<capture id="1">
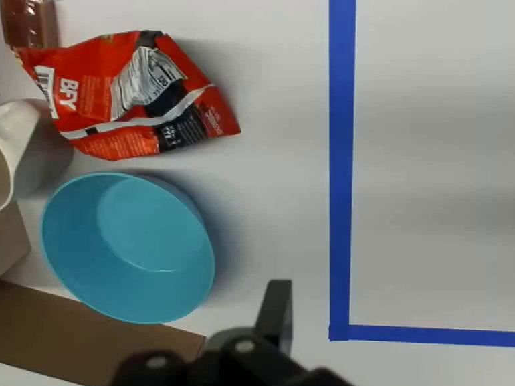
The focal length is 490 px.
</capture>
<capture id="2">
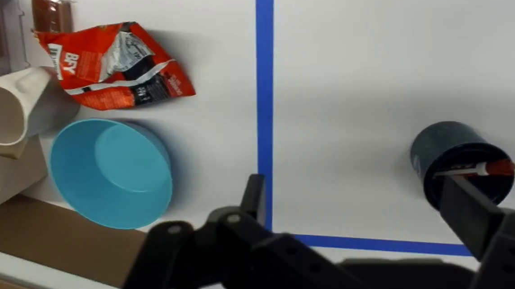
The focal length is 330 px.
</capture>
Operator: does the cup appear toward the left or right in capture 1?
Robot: left
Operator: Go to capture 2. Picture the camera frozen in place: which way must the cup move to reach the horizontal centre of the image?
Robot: left
